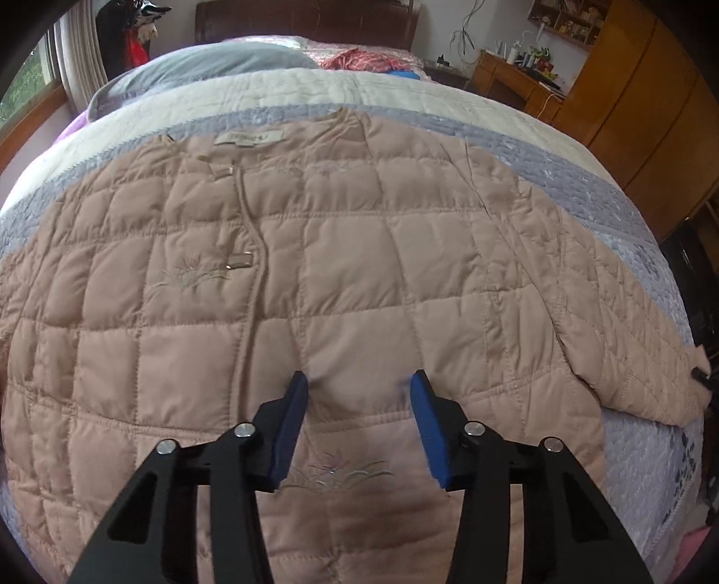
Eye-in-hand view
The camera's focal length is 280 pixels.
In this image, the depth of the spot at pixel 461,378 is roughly 0.122 m.
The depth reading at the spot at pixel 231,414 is 0.101 m.
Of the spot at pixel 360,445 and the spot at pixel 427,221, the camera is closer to the spot at pixel 360,445.
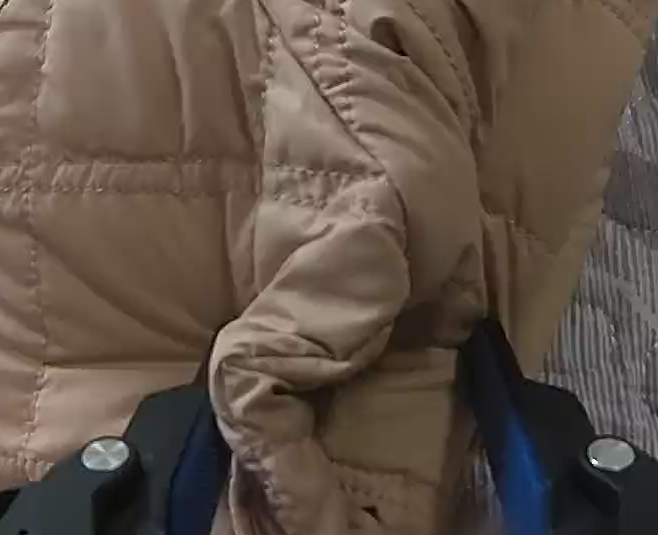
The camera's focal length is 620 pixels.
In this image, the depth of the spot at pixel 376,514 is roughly 0.102 m.
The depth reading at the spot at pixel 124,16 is 0.114 m.
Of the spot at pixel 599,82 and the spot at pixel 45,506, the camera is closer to the spot at pixel 45,506.
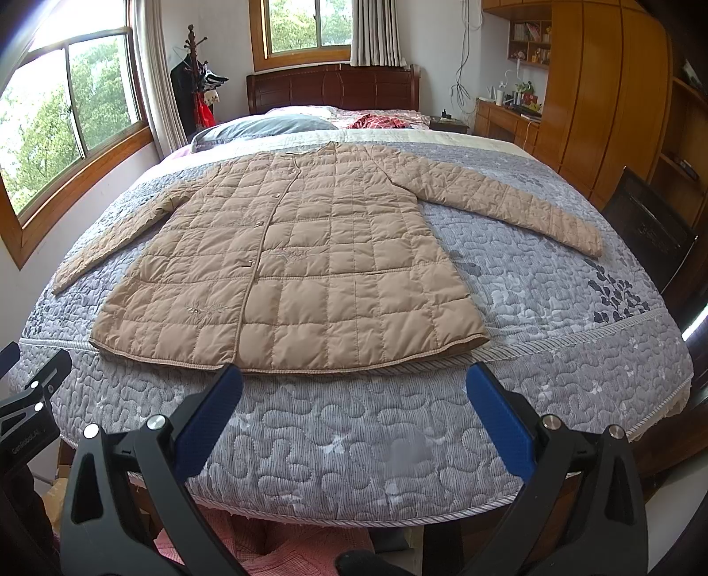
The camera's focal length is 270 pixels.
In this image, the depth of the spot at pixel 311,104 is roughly 2.218 m.
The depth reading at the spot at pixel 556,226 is 0.364 m.
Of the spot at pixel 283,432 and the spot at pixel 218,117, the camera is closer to the spot at pixel 283,432.
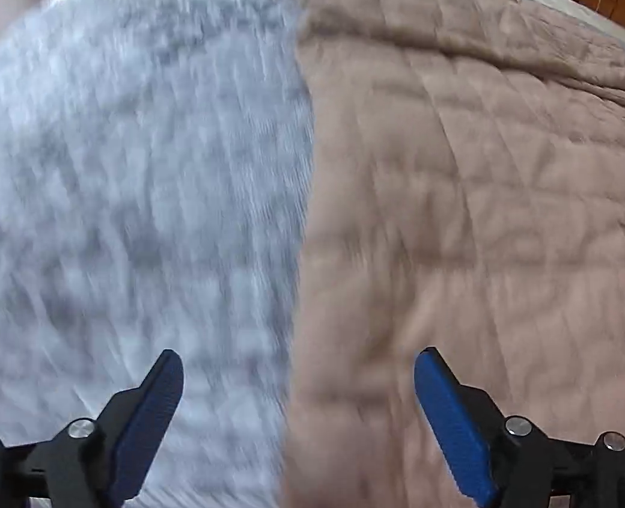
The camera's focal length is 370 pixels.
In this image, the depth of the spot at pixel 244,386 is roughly 0.142 m.
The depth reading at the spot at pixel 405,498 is 0.109 m.
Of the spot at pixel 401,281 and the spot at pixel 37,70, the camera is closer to the spot at pixel 401,281.
